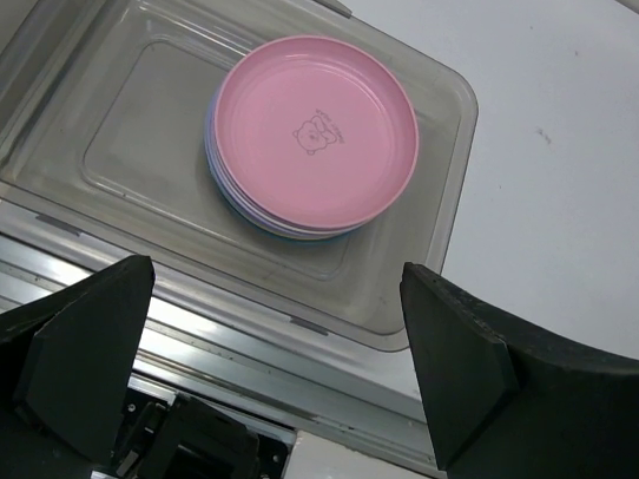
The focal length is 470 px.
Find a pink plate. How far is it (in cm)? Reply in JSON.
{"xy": [317, 129], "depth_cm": 46.0}
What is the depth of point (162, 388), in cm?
42.8
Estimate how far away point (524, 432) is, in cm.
7.0
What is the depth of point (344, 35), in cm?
48.3
